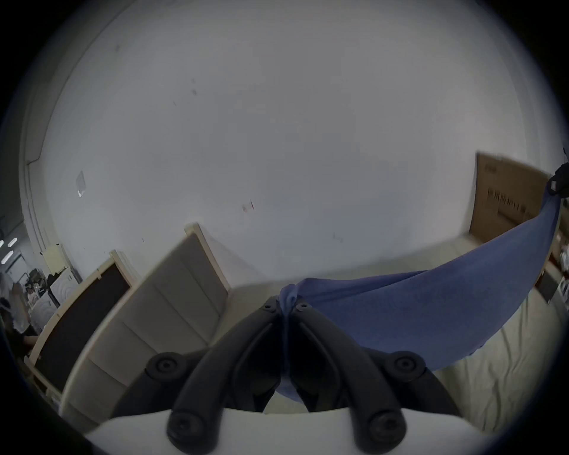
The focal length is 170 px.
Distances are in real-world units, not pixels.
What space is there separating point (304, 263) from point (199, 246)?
18.94 inches

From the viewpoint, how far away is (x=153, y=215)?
0.715 meters

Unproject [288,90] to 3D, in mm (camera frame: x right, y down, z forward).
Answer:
(12, -488, 465)

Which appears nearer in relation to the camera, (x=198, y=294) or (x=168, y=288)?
(x=168, y=288)

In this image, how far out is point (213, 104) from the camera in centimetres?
49.5

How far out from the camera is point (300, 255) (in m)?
0.747

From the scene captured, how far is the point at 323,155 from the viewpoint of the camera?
0.562 metres

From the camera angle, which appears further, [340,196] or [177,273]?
[340,196]

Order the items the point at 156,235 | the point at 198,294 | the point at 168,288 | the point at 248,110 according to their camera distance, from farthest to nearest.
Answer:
the point at 156,235 → the point at 198,294 → the point at 248,110 → the point at 168,288

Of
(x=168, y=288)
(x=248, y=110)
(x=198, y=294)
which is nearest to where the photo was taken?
(x=168, y=288)

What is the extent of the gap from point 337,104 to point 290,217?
472 mm

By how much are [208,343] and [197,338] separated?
0.215ft

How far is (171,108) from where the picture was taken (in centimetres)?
49.1

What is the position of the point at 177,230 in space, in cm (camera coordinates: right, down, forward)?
(-54.5, 1.3, 74.4)

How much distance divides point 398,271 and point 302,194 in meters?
0.530

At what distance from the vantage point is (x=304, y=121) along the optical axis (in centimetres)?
51.5

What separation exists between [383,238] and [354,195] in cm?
25.6

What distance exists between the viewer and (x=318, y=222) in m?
0.675

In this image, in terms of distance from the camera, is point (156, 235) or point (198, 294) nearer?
point (198, 294)

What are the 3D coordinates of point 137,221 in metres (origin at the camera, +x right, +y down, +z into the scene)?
(-0.864, -0.042, 0.739)

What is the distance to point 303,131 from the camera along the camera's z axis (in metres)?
0.531

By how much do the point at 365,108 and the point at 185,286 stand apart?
92.6 cm

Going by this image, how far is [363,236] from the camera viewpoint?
68.7cm
